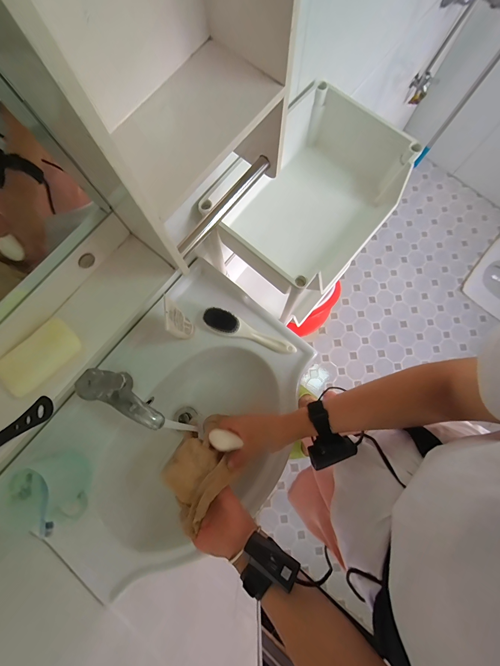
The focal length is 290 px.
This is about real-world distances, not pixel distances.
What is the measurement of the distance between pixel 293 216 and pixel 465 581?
0.60m

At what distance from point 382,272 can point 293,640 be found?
1.46m

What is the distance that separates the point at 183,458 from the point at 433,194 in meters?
1.81

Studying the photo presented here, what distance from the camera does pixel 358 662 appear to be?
1.016 ft

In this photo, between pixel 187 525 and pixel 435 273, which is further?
pixel 435 273

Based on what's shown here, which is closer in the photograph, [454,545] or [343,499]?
[454,545]

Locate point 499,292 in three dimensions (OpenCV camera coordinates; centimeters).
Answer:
(131.0, -21.2, 150.1)

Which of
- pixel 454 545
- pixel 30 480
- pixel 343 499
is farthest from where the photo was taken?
pixel 30 480

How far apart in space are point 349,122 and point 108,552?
0.88 m

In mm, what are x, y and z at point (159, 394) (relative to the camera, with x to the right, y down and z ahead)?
(-194, 132, 610)

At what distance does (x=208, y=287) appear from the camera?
0.60 metres

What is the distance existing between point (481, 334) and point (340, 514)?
139.7cm

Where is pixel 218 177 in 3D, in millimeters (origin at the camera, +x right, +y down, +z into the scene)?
(-49, -243, 448)

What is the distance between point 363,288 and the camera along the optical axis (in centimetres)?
144.4

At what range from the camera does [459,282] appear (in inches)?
57.56

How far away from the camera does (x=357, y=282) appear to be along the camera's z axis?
57.37 inches

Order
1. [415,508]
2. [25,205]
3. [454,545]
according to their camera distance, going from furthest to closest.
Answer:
1. [25,205]
2. [415,508]
3. [454,545]

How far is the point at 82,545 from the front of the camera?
0.50 meters

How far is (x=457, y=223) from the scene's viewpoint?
5.005 ft

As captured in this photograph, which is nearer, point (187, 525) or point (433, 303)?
point (187, 525)

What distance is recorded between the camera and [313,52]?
122.6cm

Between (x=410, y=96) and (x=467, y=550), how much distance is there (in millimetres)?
1467

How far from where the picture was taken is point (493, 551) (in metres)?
0.20
